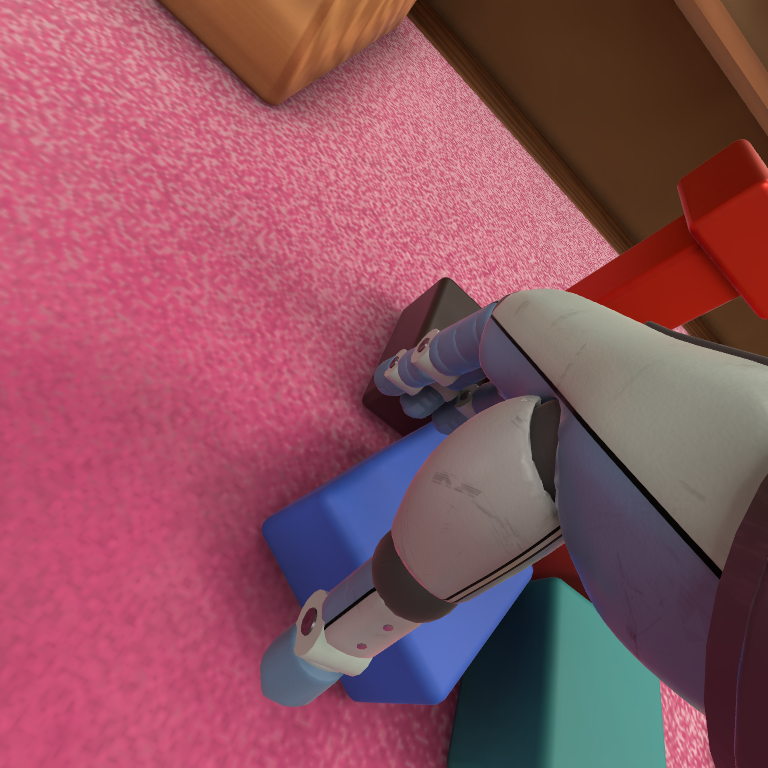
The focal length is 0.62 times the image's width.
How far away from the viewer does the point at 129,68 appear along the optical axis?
29.7 cm

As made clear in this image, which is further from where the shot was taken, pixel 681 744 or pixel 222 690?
pixel 681 744

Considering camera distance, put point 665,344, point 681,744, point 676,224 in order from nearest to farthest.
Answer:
1. point 665,344
2. point 676,224
3. point 681,744

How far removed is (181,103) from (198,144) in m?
0.033

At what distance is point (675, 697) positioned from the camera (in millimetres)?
365

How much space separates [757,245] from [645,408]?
0.183 meters

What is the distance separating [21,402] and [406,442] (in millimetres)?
155

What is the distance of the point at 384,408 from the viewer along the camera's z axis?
0.287 meters

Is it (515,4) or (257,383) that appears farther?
(515,4)

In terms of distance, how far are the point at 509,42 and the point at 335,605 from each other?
1.818 metres

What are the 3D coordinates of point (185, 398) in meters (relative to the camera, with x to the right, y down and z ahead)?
(-0.093, 0.007, 0.230)

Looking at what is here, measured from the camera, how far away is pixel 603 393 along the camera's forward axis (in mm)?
68

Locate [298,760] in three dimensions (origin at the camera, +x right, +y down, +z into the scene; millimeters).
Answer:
(-34, 149, 194)

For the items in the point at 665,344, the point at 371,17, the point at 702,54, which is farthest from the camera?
the point at 702,54

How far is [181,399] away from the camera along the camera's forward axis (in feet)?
0.748

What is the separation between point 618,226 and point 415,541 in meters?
1.940

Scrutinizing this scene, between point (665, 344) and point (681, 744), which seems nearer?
point (665, 344)

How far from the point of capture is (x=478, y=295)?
17.36 inches

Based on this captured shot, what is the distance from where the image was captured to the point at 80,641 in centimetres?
16.9

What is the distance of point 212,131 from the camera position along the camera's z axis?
1.046ft

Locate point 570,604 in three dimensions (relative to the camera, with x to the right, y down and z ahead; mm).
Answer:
(92, 109, 242)

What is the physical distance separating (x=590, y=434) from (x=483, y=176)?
1.857 ft

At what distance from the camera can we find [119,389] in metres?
0.213
